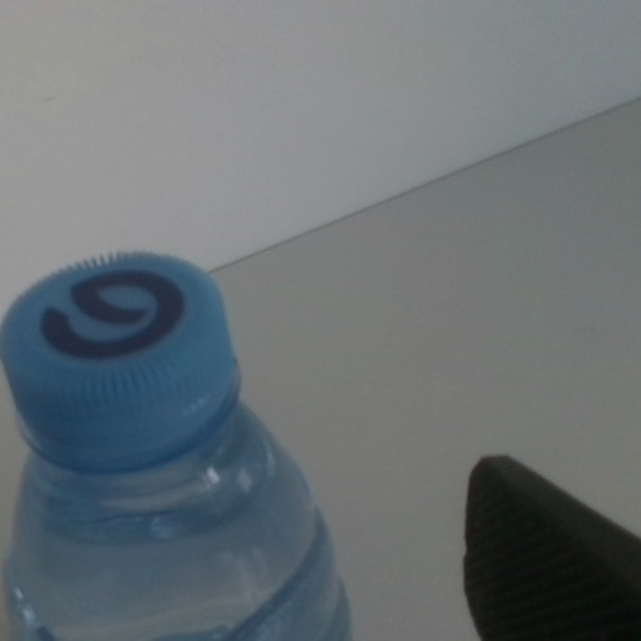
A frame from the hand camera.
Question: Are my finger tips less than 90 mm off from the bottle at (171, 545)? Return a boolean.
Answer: False

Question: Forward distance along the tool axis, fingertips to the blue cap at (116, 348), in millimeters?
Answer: Roughly 233 mm.

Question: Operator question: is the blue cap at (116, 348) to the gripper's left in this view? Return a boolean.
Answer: True

